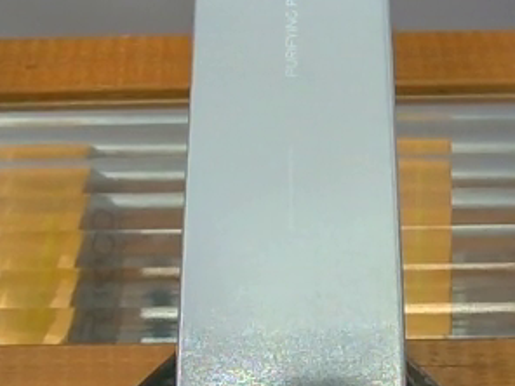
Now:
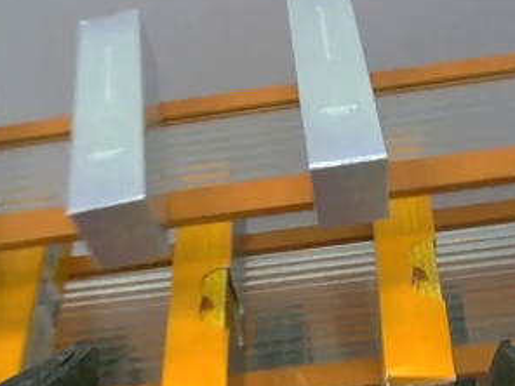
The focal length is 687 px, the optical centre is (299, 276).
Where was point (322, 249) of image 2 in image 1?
hidden
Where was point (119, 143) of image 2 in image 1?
out of view
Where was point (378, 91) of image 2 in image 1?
[395, 92]
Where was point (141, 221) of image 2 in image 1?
out of view
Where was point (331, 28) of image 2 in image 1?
out of view
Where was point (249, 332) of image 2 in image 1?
out of view
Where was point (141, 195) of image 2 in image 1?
out of view
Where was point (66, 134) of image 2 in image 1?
out of view
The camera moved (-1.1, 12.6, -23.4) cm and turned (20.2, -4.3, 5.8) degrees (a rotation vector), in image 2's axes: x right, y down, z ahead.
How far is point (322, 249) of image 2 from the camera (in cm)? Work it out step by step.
Same point in image 1: hidden, so can't triangulate
Depth ≈ 52.1 cm
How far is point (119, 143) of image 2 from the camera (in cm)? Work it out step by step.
Same point in image 1: out of view, so can't triangulate
Depth ≈ 33.9 cm
